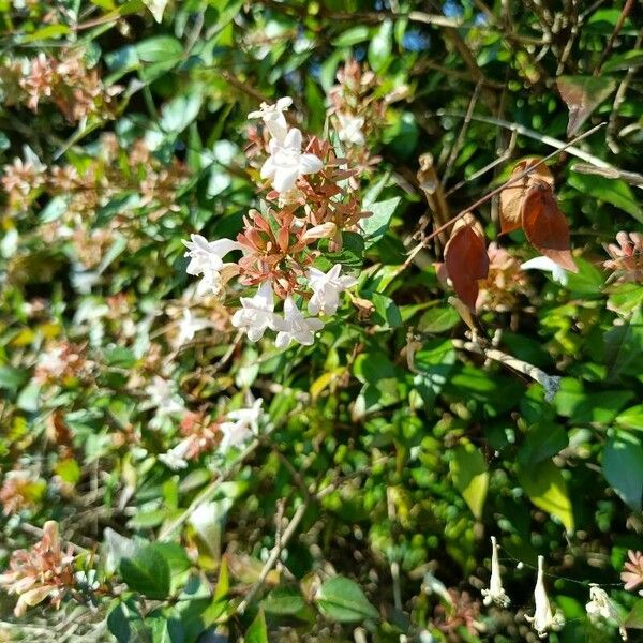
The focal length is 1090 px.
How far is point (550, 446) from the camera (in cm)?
38.8
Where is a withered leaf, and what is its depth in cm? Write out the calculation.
Location: (466, 262)
Opposite edges: (469, 215), (472, 310)
Span in the image = √((472 - 469)² + (310 - 215)²) = 95 px
Actual span ≈ 3.0 cm
Distance = focal length · actual span / span in the image = 1090 · 3.0 / 95 = 34.4 cm
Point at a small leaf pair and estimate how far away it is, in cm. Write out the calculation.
Location: (537, 213)
Opposite edges: (514, 167), (565, 269)
Span in the image = √((565 - 514)² + (269 - 167)²) = 114 px
Actual span ≈ 3.5 cm
Distance = focal length · actual span / span in the image = 1090 · 3.5 / 114 = 33.5 cm
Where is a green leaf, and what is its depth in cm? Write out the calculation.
Location: (470, 477)
Opposite edges: (463, 445), (479, 518)
Span in the image = √((479 - 463)² + (518 - 445)²) = 75 px
Actual span ≈ 2.9 cm
Distance = focal length · actual span / span in the image = 1090 · 2.9 / 75 = 42.1 cm
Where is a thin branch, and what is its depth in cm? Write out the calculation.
Location: (498, 190)
Opposite edges: (402, 267), (603, 123)
Span in the image = √((603 - 402)² + (267 - 123)²) = 247 px
Actual span ≈ 7.7 cm
Distance = focal length · actual span / span in the image = 1090 · 7.7 / 247 = 34.0 cm
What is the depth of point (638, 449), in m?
0.362
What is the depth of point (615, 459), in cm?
36.2
